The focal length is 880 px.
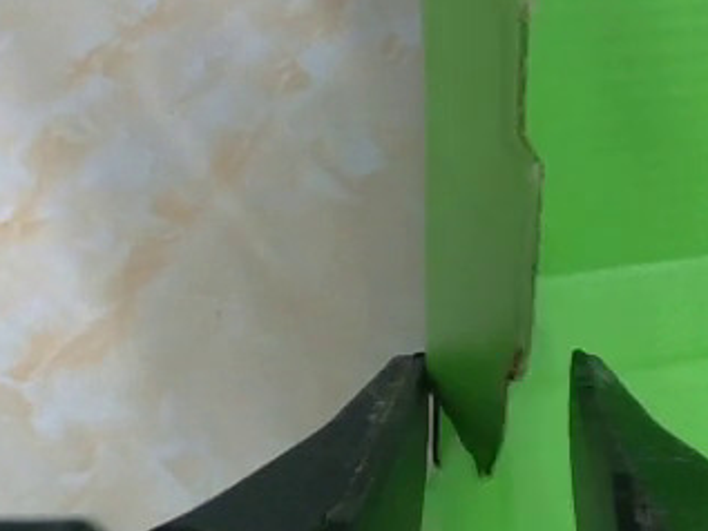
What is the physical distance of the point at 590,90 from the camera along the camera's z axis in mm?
137

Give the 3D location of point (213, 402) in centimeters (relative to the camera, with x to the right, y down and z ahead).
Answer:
(-3.5, 3.5, 23.2)

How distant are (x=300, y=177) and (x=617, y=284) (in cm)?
10.1

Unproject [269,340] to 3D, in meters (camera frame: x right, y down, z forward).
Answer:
(-0.021, 0.019, 0.234)

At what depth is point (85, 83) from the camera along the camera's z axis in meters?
0.23

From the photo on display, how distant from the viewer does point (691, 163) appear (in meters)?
0.15

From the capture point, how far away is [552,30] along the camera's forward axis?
5.16 inches

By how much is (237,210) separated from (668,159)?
0.399ft

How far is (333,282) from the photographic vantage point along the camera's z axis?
23.6 cm

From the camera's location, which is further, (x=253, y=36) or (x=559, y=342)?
(x=253, y=36)

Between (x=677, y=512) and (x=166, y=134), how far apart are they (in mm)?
183

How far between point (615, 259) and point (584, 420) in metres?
0.06

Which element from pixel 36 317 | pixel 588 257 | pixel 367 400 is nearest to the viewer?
pixel 367 400

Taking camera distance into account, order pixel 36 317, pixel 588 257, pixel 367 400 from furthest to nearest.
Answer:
pixel 36 317 > pixel 588 257 > pixel 367 400

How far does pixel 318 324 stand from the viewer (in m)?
0.24

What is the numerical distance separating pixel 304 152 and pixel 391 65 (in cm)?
3.4

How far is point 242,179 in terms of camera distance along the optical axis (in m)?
0.23

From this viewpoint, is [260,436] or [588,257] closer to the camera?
[588,257]

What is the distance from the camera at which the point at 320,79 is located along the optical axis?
23.7 cm

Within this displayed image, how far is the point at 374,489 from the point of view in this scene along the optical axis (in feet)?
0.29

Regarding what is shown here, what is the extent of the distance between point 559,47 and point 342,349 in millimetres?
123

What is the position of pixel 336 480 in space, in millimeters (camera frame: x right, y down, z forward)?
(-2, 22, 92)
